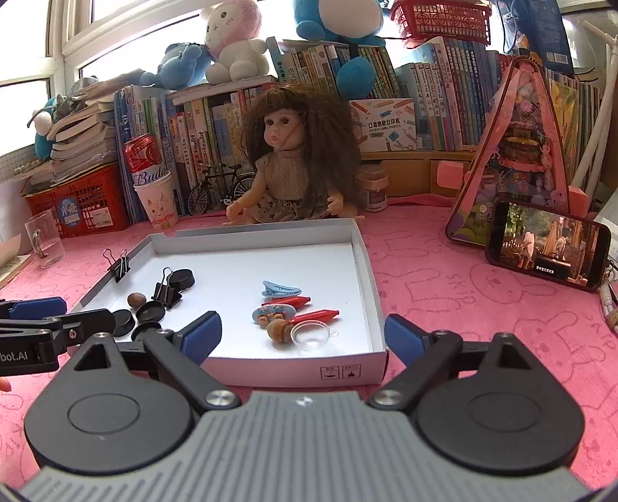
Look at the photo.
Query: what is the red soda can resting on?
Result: The can is sitting on top of a patterned paper cup.
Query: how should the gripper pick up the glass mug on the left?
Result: Grip it gently and keep it upright, since glass can break.
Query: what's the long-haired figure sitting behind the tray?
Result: It's a doll with long brown hair.
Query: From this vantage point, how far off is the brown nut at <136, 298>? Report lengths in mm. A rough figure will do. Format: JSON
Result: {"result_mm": 273}
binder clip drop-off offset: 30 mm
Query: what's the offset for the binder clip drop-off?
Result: The binder clip drop-off offset is 30 mm.
